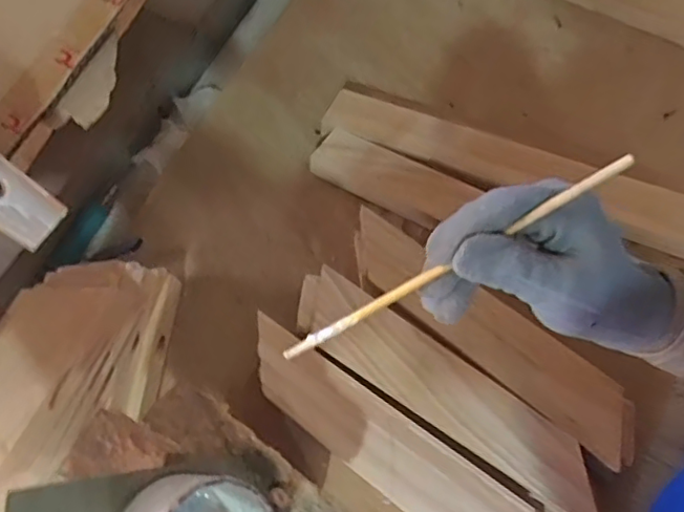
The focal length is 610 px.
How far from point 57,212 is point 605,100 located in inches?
24.80

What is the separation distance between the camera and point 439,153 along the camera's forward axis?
621mm

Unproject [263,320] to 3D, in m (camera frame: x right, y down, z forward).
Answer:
(-0.068, 0.056, 0.530)

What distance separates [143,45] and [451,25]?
1.164 ft

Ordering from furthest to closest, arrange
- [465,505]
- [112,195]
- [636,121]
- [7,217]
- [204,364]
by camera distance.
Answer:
[636,121], [112,195], [204,364], [465,505], [7,217]

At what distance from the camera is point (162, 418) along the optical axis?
422 millimetres

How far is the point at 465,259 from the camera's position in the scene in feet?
0.911

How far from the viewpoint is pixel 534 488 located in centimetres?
50.3

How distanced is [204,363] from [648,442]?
419mm

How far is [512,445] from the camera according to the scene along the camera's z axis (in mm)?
508

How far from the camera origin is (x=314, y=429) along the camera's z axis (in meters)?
0.505

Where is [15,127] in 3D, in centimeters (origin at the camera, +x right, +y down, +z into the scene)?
(-18.8, -7.4, 34.7)

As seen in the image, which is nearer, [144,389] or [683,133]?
[144,389]

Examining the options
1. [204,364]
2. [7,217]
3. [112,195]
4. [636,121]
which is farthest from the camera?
[636,121]

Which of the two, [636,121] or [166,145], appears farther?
[636,121]

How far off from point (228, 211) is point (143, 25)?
0.215 metres

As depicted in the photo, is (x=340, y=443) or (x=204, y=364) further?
(x=204, y=364)

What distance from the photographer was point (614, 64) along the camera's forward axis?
732 millimetres

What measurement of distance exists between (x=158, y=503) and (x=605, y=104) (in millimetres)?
644

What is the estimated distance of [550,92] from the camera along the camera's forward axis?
71.4 cm

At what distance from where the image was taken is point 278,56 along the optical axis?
67.6 centimetres

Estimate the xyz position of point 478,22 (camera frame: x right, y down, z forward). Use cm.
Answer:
(16.6, -28.4, 73.5)

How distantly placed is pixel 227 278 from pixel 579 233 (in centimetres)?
39.2
